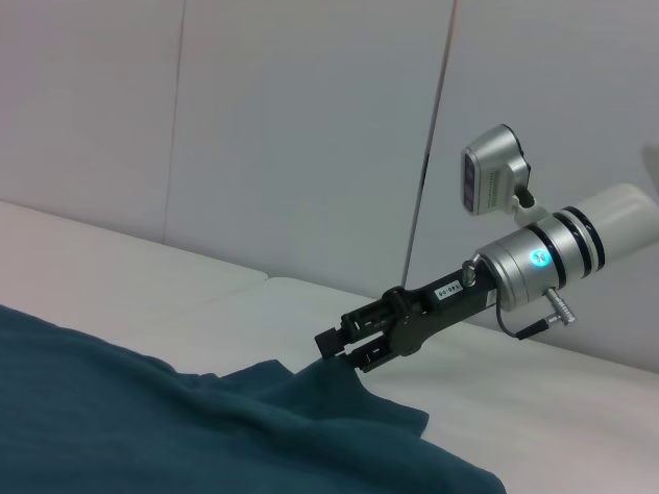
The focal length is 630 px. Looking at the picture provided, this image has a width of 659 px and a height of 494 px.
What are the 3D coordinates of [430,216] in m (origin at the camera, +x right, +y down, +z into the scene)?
(0.133, -0.041, 0.841)

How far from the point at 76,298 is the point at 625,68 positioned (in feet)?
2.164

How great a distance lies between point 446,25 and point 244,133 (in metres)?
0.316

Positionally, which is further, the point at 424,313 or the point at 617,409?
the point at 617,409

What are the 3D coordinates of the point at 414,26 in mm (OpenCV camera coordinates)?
(106, -277, 805)

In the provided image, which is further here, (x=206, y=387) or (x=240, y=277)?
(x=240, y=277)

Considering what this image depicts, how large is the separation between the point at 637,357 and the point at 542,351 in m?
0.115

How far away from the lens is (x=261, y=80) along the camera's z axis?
89.5cm

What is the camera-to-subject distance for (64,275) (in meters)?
0.762

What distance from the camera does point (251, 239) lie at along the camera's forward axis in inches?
37.19

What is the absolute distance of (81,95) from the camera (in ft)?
3.309

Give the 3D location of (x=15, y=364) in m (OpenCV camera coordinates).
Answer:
(-0.254, 0.095, 0.515)

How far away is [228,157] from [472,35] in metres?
0.378

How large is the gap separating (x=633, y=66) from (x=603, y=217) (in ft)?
0.929

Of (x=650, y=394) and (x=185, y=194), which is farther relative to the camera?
(x=185, y=194)

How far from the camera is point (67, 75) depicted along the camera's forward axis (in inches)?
39.79

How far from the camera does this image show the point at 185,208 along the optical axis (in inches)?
38.51

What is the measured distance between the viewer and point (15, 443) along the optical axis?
0.407 metres

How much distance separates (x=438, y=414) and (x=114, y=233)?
0.655m

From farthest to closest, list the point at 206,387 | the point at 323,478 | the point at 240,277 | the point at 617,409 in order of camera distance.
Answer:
the point at 240,277 → the point at 617,409 → the point at 206,387 → the point at 323,478

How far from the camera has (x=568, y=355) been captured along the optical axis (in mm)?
765

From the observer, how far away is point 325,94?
86.3 centimetres

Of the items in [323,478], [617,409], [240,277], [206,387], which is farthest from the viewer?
[240,277]
